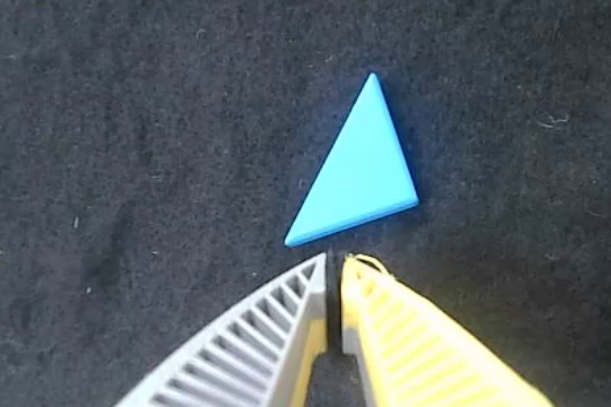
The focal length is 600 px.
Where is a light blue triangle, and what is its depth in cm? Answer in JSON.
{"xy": [358, 170], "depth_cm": 14.0}
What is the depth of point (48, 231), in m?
0.163
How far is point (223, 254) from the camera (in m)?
0.152
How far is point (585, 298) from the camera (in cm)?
13.5
